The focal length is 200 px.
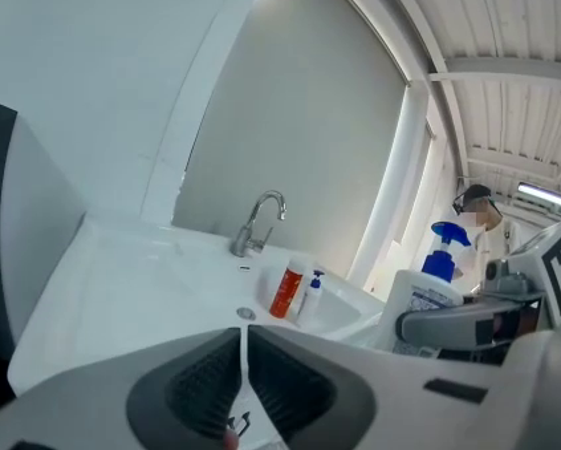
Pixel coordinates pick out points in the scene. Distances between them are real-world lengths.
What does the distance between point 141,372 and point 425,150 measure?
3031 millimetres

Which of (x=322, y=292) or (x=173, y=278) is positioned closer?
(x=173, y=278)

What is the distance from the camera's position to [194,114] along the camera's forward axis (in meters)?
0.521

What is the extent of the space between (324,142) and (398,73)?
130.0 centimetres

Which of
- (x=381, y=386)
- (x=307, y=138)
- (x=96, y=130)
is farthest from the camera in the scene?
(x=307, y=138)

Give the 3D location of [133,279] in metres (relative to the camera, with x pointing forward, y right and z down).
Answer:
(0.356, -0.318, 0.122)

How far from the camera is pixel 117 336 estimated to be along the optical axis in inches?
8.31

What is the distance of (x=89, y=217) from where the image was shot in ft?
1.293

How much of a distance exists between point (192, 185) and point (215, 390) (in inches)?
28.89

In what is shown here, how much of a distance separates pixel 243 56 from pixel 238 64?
0.047 meters

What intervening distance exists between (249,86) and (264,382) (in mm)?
912

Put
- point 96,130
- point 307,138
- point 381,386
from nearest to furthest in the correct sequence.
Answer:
point 381,386 < point 96,130 < point 307,138

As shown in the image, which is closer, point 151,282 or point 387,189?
point 151,282

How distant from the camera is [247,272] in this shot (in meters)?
0.677

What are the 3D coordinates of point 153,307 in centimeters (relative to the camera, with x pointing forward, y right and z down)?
(33.7, -25.4, 17.1)

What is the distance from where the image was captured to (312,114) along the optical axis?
96.4 centimetres

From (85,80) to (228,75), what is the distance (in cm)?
50.4

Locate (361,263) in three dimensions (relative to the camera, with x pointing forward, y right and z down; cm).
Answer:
(171.4, 70.8, 33.0)

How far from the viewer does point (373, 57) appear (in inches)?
47.06

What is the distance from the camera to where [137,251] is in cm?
44.2

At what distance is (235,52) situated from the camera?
2.088 feet

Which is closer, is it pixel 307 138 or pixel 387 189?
pixel 307 138

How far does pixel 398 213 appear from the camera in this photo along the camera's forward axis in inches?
65.63
